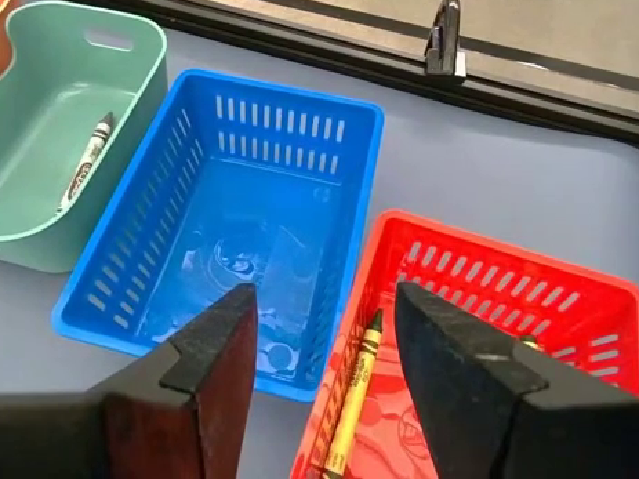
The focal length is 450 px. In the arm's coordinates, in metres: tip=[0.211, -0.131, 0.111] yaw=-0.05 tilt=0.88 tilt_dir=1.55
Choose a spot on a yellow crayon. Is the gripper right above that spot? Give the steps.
Yellow crayon: at (342, 436)
Where the gripper would land: (322, 367)
Gap right in the image ≈ 0.010 m
Gap up in the image ≈ -0.021 m
Image right, in the arm's axes = (cos(yaw), sin(yaw)) = (cos(-0.05), sin(-0.05)) = (0.999, -0.050)
Image up, in the arm's axes = (-sin(yaw), cos(yaw)) = (0.050, 0.999)
Move = gap right * image right + gap up * image up = 0.010 * (0.999, -0.050) + (-0.021) * (0.050, 0.999) = (0.009, -0.021) m
Goal = tip + move = (0.211, -0.131) + (0.009, -0.021) = (0.220, -0.152) m
Length of the move = sqrt(0.009^2 + (-0.021)^2) = 0.023 m
Lined up (within 0.02 m)? 0.023 >= 0.02, so no
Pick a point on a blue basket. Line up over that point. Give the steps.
Blue basket: at (236, 210)
Where the gripper would land: (322, 367)
Gap right in the image ≈ -0.045 m
Gap up in the image ≈ 0.102 m
Image right, in the arm's axes = (cos(yaw), sin(yaw)) = (cos(-0.05), sin(-0.05)) = (0.999, -0.050)
Image up, in the arm's axes = (-sin(yaw), cos(yaw)) = (0.050, 0.999)
Move = gap right * image right + gap up * image up = -0.045 * (0.999, -0.050) + 0.102 * (0.050, 0.999) = (-0.040, 0.104) m
Goal = tip + move = (0.211, -0.131) + (-0.040, 0.104) = (0.171, -0.027) m
Length of the move = sqrt((-0.040)^2 + 0.104^2) = 0.111 m
Lined up before moving (within 0.02 m)? 0.111 >= 0.02, so no
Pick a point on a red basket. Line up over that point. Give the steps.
Red basket: at (540, 297)
Where the gripper would land: (322, 367)
Gap right in the image ≈ 0.100 m
Gap up in the image ≈ 0.035 m
Image right, in the arm's axes = (cos(yaw), sin(yaw)) = (cos(-0.05), sin(-0.05)) = (0.999, -0.050)
Image up, in the arm's axes = (-sin(yaw), cos(yaw)) = (0.050, 0.999)
Move = gap right * image right + gap up * image up = 0.100 * (0.999, -0.050) + 0.035 * (0.050, 0.999) = (0.102, 0.030) m
Goal = tip + move = (0.211, -0.131) + (0.102, 0.030) = (0.313, -0.101) m
Length of the move = sqrt(0.102^2 + 0.030^2) = 0.106 m
Lined up before moving (within 0.02 m)? 0.106 >= 0.02, so no
